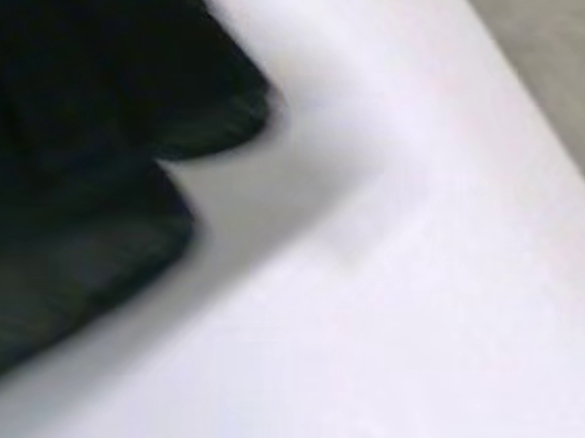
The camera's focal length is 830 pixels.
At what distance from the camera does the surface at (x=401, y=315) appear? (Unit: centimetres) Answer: 23.4
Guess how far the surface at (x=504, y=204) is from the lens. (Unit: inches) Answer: 14.0
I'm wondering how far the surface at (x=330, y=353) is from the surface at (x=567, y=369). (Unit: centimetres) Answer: 14.8
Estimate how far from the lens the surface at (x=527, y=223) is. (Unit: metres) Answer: 0.367
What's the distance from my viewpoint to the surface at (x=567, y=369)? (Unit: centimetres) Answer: 31.1
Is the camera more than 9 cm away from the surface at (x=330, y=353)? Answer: yes
